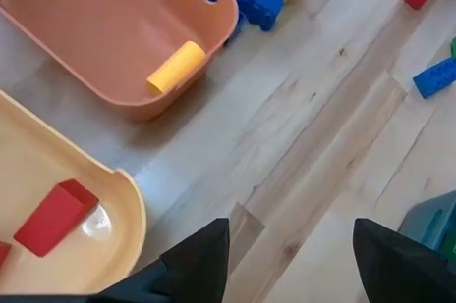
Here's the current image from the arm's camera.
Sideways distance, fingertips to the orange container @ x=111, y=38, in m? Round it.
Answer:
left by 0.16
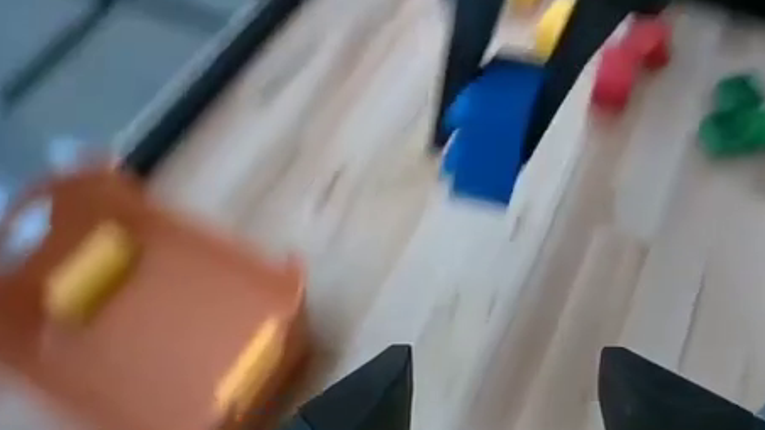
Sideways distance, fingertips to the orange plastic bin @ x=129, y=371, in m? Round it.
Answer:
left by 0.24
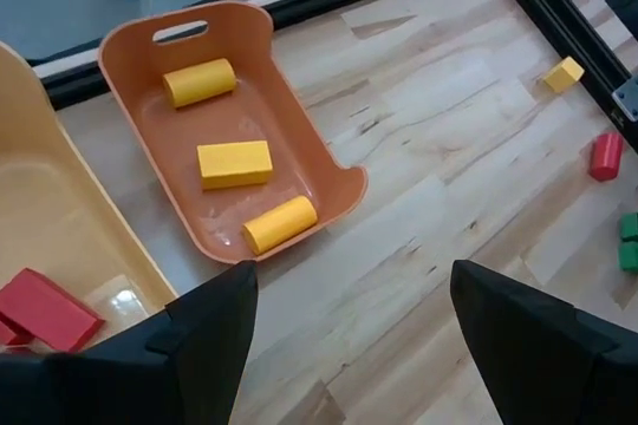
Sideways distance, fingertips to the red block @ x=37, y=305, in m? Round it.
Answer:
left by 0.20
